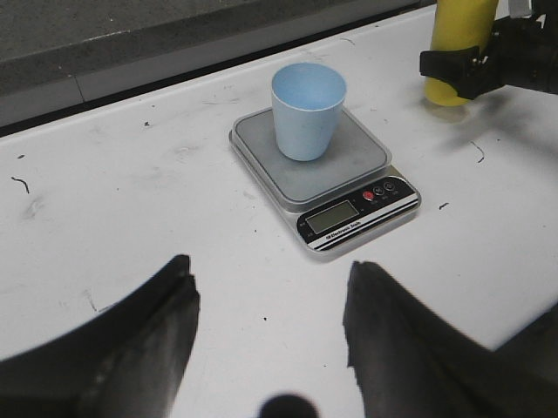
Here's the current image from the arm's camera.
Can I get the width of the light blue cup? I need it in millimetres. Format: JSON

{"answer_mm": 65}

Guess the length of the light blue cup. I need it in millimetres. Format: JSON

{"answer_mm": 101}

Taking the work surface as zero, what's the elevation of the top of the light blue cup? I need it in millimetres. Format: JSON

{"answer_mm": 121}

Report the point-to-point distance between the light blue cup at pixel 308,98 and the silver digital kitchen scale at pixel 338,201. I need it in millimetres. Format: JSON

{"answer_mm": 116}

